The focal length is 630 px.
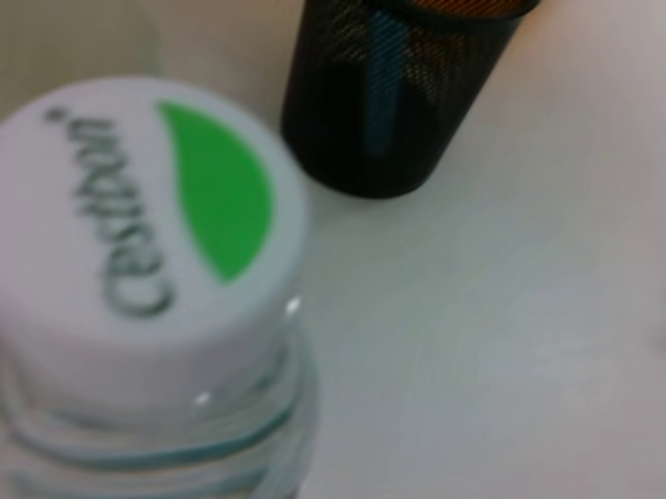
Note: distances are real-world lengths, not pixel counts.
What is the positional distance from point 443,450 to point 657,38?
0.309 m

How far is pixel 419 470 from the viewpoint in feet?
0.766

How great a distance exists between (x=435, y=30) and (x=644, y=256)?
0.172 metres

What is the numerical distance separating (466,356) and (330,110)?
0.115m

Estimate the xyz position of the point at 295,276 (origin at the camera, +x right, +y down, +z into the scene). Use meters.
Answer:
(-0.013, 0.010, 0.260)

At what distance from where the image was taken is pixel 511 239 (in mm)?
296

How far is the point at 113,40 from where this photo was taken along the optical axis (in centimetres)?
30.3

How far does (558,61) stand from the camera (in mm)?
367

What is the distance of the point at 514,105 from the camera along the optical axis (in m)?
0.341

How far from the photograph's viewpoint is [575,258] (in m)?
0.298

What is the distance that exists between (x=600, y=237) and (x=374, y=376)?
0.141 m

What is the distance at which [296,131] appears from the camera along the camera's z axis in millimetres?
279

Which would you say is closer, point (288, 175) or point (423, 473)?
point (423, 473)

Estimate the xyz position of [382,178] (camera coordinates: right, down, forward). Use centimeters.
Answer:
(2.5, -3.3, 27.9)

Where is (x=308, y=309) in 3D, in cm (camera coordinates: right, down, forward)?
(-0.7, 2.3, 25.6)

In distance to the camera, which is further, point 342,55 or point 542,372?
point 542,372

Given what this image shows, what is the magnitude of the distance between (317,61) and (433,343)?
122 millimetres

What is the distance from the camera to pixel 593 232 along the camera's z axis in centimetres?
30.9

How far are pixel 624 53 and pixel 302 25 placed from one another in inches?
9.19

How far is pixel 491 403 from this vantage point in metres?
0.252

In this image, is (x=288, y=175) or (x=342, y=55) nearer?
(x=342, y=55)
